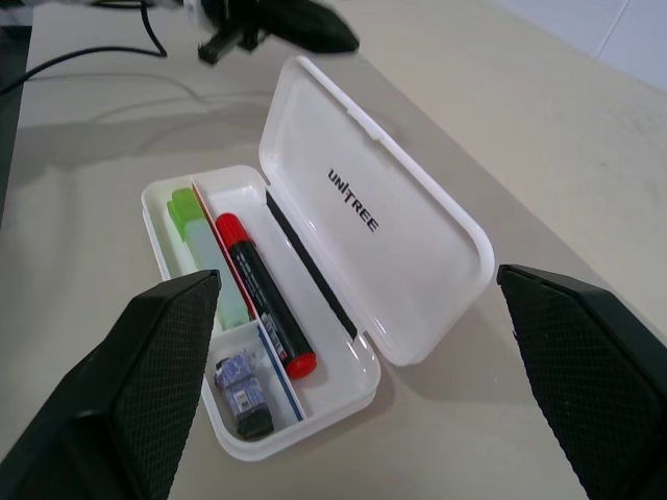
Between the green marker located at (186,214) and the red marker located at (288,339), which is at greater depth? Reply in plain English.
For the green marker located at (186,214) versus the red marker located at (288,339), the deeper object is the green marker.

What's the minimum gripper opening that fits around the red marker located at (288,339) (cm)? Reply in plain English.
The estimated width of the red marker located at (288,339) is 1.6 cm.

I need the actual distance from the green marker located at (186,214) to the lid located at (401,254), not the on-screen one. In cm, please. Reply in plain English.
The distance from the green marker located at (186,214) to the lid located at (401,254) is 14.5 cm.

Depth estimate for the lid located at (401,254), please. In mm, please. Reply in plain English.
Measured from the camera, the lid located at (401,254) is 211 mm away.

